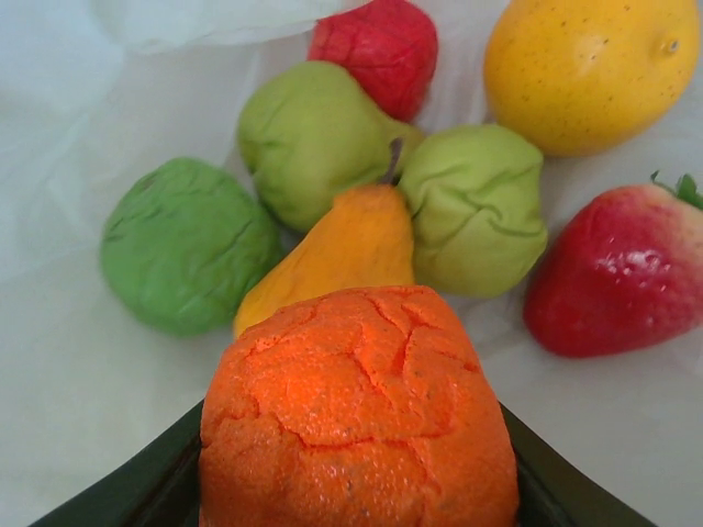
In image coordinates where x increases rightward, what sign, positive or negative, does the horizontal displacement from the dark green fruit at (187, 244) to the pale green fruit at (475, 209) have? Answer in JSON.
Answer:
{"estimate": "positive"}
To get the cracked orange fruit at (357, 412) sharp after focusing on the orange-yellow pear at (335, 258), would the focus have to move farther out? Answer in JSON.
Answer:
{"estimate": "no"}
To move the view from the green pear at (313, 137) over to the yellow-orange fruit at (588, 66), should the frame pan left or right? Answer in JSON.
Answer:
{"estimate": "right"}
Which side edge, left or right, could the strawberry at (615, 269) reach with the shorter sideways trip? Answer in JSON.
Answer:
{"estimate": "right"}
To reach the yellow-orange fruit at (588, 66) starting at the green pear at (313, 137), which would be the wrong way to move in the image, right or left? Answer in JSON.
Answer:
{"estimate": "left"}
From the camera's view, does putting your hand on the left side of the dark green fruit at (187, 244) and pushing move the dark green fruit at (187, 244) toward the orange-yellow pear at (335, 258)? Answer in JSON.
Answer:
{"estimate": "yes"}
